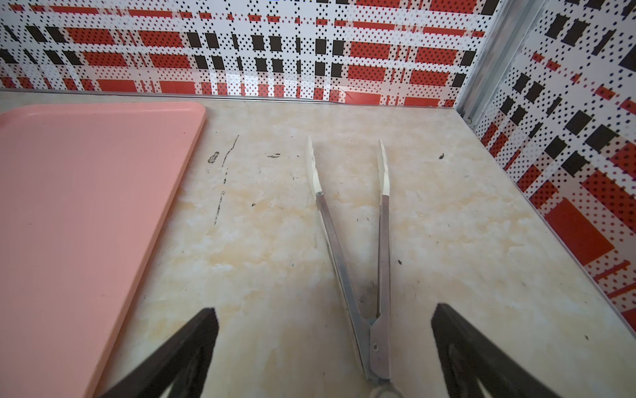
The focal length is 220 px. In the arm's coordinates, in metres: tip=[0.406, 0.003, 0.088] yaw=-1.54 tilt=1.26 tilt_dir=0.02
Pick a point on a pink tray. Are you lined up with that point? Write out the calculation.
Pink tray: at (93, 163)
Spot straight below the gripper: (314, 365)
Gap right in the image ≈ -0.260 m
Gap up in the image ≈ 0.179 m
Image right, in the arm's axes = (cos(yaw), sin(yaw)) = (cos(-1.54), sin(-1.54)) = (0.031, -1.000)
Image up, in the arm's axes = (-sin(yaw), cos(yaw)) = (1.000, 0.031)
Move = gap right × image right + gap up × image up = -0.260 × (0.031, -1.000) + 0.179 × (1.000, 0.031) = (0.171, 0.266) m
Goal = tip + move = (0.406, 0.003) + (0.171, 0.266) = (0.577, 0.269) m
Distance to move = √(0.171² + 0.266²) = 0.316 m
Lined up (within 0.02 m)? 0.316 ≥ 0.02, so no
